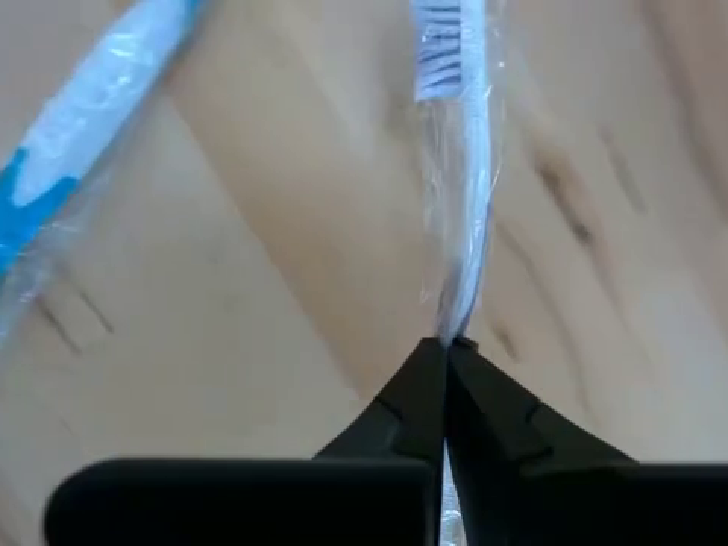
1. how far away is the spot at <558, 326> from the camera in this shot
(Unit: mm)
Approximately 144mm.
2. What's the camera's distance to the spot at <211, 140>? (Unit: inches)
The camera is 5.1in from the spot at <211, 140>.
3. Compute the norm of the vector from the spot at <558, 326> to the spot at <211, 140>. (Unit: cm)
approx 11.0cm
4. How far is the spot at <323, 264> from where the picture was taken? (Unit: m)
About 0.135m from the camera.
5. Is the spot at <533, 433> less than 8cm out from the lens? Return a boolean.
True
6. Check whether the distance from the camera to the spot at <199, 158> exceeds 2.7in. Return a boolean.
True
